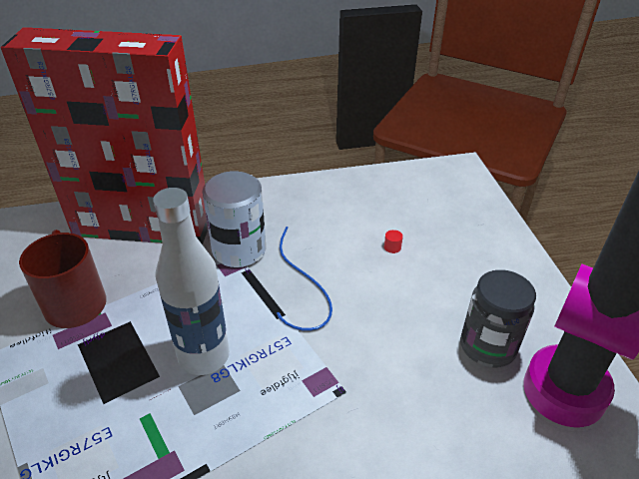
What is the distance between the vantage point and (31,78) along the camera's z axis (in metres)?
0.659

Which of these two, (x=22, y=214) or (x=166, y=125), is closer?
(x=166, y=125)

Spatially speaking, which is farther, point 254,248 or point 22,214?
point 22,214

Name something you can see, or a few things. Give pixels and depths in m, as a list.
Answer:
- mug [69,288]: 0.667 m
- box [110,126]: 0.692 m

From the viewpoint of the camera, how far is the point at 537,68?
1.639 meters

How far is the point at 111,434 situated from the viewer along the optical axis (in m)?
0.604

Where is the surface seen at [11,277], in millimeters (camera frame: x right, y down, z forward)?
(-404, 50, 768)

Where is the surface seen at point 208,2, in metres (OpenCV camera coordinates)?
(-0.493, -1.050, 2.592)

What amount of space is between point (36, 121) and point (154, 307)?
26.4cm

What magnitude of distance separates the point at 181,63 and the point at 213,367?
13.68 inches

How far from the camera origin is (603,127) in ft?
8.032

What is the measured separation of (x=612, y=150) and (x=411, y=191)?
1.766m

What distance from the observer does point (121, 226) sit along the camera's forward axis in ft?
2.633

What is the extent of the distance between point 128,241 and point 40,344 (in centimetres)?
18.9

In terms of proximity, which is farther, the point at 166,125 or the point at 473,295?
the point at 166,125

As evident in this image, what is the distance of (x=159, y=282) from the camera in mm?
571

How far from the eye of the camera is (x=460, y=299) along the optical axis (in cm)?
74.5

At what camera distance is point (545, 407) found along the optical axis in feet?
2.008
